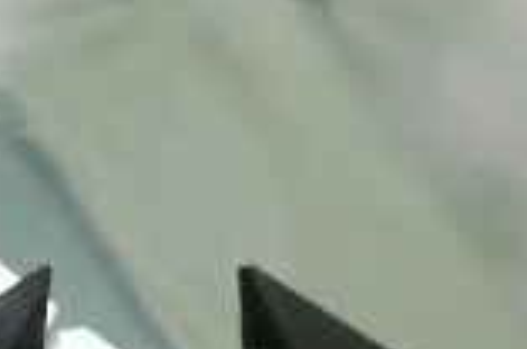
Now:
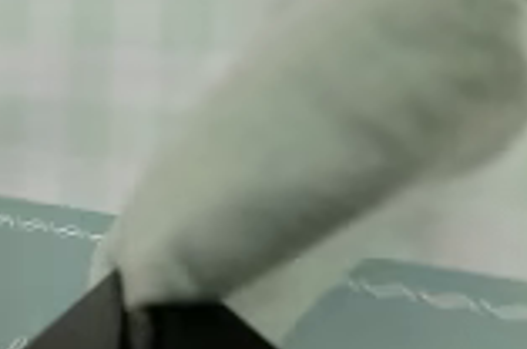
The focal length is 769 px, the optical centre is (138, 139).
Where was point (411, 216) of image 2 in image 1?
out of view
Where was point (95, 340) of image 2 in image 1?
on the gripper
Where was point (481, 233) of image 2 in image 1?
out of view
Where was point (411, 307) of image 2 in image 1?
out of view
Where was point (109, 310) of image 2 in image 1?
on the gripper
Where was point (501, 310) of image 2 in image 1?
out of view
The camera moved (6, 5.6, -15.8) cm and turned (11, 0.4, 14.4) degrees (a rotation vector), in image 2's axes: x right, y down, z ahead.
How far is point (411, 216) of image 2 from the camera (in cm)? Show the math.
Match in image 1: out of view, so can't triangulate
Depth ~ 45.3 cm
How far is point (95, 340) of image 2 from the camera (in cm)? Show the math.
Match in image 1: it moves with the camera, so can't triangulate
Depth ~ 14.6 cm
